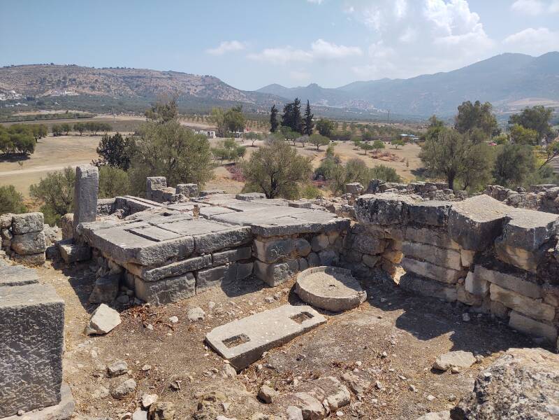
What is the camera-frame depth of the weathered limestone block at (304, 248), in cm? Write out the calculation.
Edges: (302, 238), (302, 256)
True span across the line of sight ≈ 30.9 cm
Span in the image = 256 - 238 = 18 px
Focal length ≈ 430 px
Depth = focal length · true span / span in the image = 430 · 30.9 / 18 = 738.2 cm
